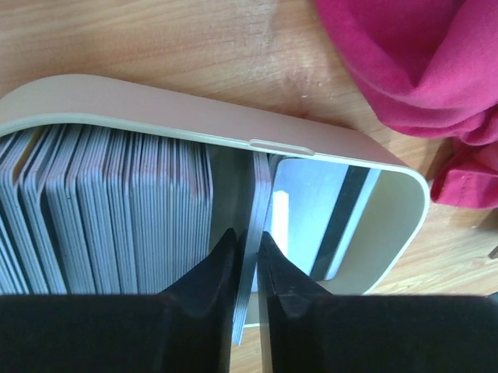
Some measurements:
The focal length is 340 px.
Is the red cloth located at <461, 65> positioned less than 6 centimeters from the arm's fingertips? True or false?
False
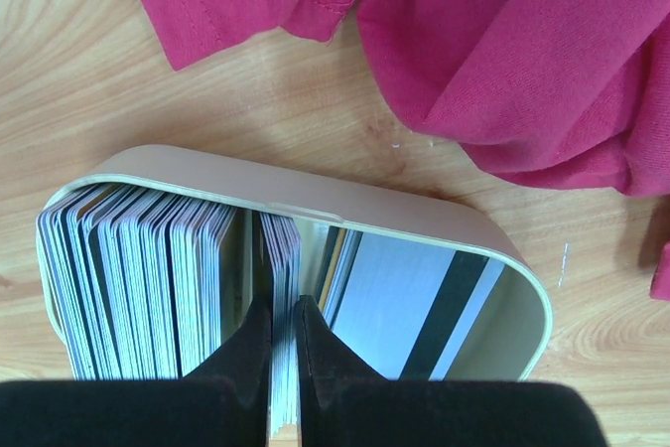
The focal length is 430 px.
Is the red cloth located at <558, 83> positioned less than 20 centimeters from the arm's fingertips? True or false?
True
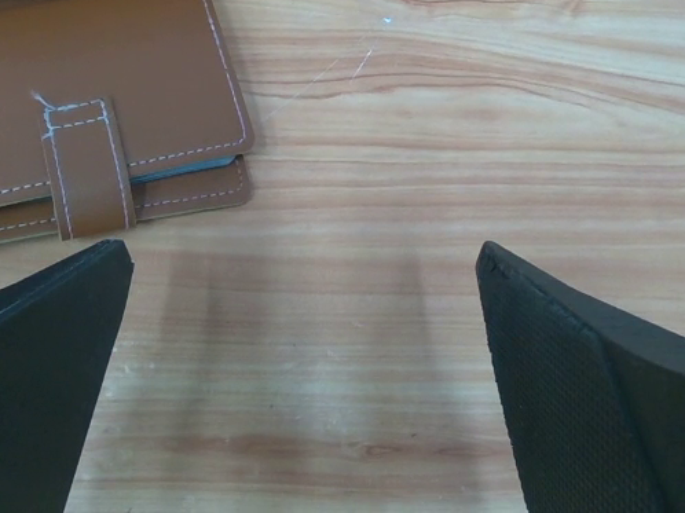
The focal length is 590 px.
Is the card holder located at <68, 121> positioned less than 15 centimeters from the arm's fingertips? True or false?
True
